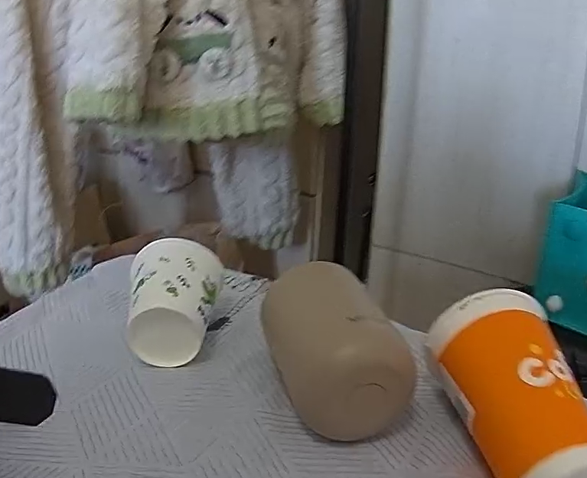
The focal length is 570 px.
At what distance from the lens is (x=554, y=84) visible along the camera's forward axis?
34.44 inches

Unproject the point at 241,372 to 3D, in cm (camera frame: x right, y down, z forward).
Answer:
(-3.6, 9.2, 38.5)

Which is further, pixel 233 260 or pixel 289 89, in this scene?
pixel 233 260

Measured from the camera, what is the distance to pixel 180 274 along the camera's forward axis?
39.8cm

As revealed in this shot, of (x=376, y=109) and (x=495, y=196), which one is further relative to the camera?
(x=376, y=109)

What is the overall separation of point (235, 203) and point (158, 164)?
12.52 inches

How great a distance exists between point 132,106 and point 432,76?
0.53 metres

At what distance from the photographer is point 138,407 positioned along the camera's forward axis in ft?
1.14

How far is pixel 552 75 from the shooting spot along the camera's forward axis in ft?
2.86

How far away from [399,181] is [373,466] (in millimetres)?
800

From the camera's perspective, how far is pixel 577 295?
2.558 feet

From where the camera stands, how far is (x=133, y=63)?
70.5 cm

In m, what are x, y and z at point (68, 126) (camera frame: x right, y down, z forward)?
(-0.403, -0.221, 0.981)

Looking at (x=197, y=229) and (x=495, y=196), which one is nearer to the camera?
(x=495, y=196)

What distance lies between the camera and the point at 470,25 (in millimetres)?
908

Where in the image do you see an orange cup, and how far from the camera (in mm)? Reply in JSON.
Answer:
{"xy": [522, 404], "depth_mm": 281}

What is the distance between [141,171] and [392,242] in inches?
26.78

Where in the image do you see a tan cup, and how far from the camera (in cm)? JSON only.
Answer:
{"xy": [340, 371], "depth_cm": 30.2}

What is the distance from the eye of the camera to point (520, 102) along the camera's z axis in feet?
3.00
